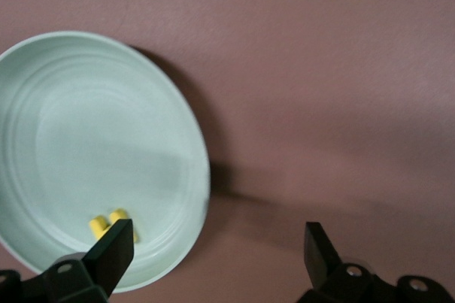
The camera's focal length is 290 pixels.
Left/right offset of the pale green plate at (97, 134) with respect to the end effector? 10.1 centimeters to the left
In the direction the fingers point, how far is the pale green plate ahead of the jaws? 7.1 centimeters
Homework: in the wrist camera image, how far above or below the gripper axis is the pale green plate? 5.0 centimeters up
